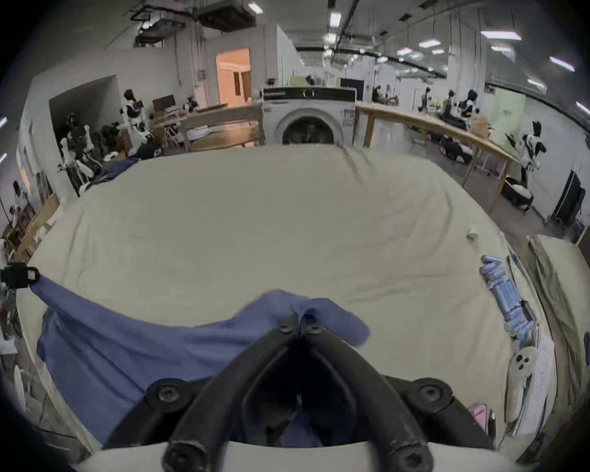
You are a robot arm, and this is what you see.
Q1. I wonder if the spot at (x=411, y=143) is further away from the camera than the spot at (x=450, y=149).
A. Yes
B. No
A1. A.

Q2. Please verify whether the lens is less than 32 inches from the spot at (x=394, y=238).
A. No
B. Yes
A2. B.

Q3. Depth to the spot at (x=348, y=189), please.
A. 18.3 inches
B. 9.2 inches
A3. A.

